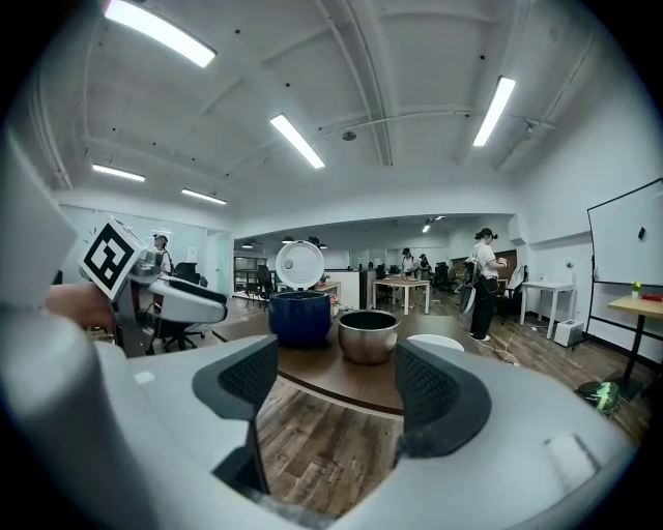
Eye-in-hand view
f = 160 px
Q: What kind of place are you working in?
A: I am in a large, open indoor office or workshop space with a wood-look floor.
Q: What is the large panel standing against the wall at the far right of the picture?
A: It is a whiteboard in a dark frame.
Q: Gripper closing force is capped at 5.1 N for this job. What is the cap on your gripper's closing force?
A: My gripper's closing force is capped at 5.1 N.
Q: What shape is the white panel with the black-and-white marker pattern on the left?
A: The marker panel is square.
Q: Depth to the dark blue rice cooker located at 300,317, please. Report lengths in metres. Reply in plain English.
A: The image puts the dark blue rice cooker located at 300,317 at a depth of 0.58 m.
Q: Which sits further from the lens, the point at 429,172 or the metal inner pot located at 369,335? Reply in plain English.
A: Ranking the metal inner pot located at 369,335 and the point at 429,172 by depth, the farther comes out as the point at 429,172.
